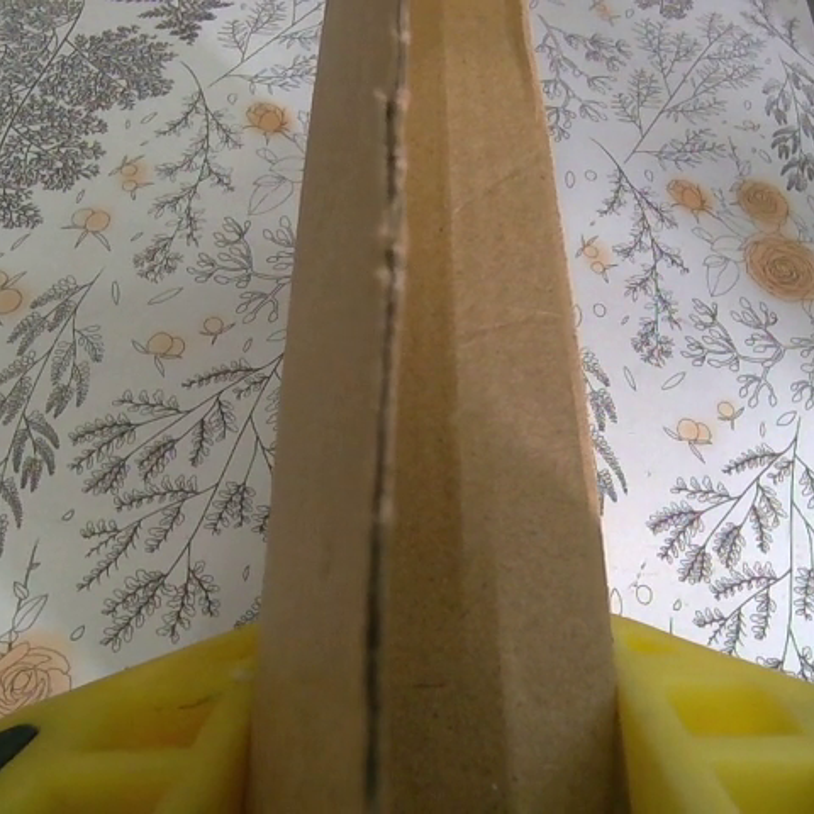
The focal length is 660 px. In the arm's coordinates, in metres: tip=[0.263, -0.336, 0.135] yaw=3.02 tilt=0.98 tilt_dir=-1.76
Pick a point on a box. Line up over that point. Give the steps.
Box: at (421, 373)
Spot straight below the gripper: (439, 649)
Error right in the picture ≈ -0.004 m
Error up in the picture ≈ 0.027 m
Picture right, in the arm's axes = (cos(yaw), sin(yaw)) = (cos(3.02), sin(3.02)) = (-0.993, 0.121)
Picture up, in the arm's axes = (-sin(yaw), cos(yaw)) = (-0.121, -0.993)
Move = error right × picture right + error up × picture up = -0.004 × (-0.993, 0.121) + 0.027 × (-0.121, -0.993) = (0.001, -0.027) m
Goal = tip + move = (0.263, -0.336) + (0.001, -0.027) = (0.264, -0.363) m
Distance to move = √(0.001² + (-0.027)²) = 0.027 m
Lined up before the move (within 0.02 m)? 0.027 ≥ 0.02, so no
